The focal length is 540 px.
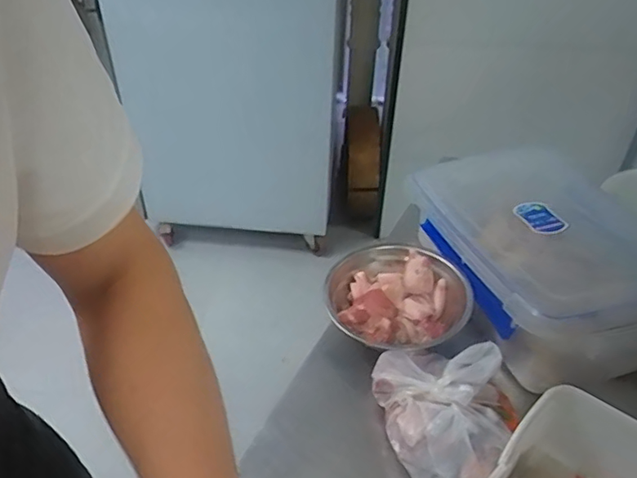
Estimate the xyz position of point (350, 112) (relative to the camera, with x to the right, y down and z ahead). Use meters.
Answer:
(0.119, -0.473, 2.057)

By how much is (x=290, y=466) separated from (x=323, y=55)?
1099 millimetres

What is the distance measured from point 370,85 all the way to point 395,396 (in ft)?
5.491

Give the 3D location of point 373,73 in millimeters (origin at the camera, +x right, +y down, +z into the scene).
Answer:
(202, -609, 2036)

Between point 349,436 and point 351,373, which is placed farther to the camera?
point 351,373

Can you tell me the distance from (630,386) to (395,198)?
3.998ft

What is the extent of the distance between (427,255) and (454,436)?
10.84 inches

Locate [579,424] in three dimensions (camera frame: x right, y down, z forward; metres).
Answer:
(0.262, 0.187, 0.548)

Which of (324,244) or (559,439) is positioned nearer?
(559,439)

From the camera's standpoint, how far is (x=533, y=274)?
2.048 feet

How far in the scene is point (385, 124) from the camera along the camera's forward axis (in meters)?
1.837

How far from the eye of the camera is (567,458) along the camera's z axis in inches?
22.59

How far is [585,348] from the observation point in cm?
58.5

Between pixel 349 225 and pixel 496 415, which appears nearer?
pixel 496 415

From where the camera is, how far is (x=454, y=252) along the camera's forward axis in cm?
70.8

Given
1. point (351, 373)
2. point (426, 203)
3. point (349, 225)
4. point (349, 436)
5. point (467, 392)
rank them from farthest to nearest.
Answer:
point (349, 225), point (426, 203), point (351, 373), point (349, 436), point (467, 392)

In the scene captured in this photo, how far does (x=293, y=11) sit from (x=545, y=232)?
3.144ft

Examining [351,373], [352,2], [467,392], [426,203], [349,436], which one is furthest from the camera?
[352,2]

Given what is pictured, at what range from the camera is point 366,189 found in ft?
6.375

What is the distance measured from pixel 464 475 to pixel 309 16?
118.3 cm

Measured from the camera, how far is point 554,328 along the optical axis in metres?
0.572

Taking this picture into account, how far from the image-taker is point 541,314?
0.578 metres

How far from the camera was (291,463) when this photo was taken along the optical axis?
57.4 cm
